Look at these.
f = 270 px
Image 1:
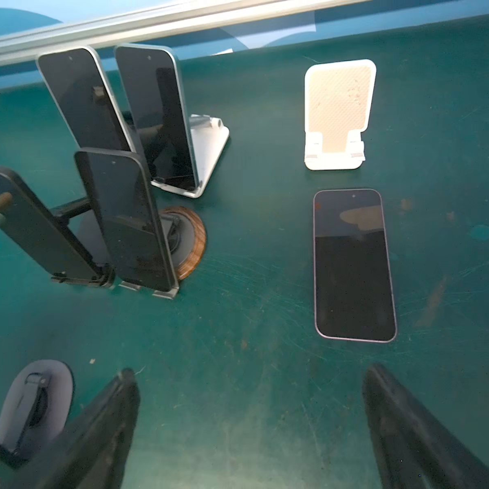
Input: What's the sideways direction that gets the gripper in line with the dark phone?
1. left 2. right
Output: 1
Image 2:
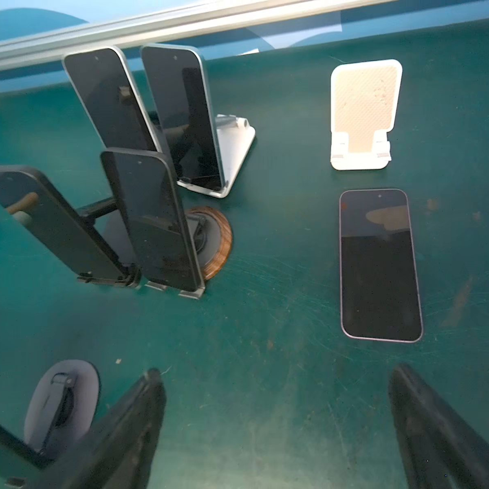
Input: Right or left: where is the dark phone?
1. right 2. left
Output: 2
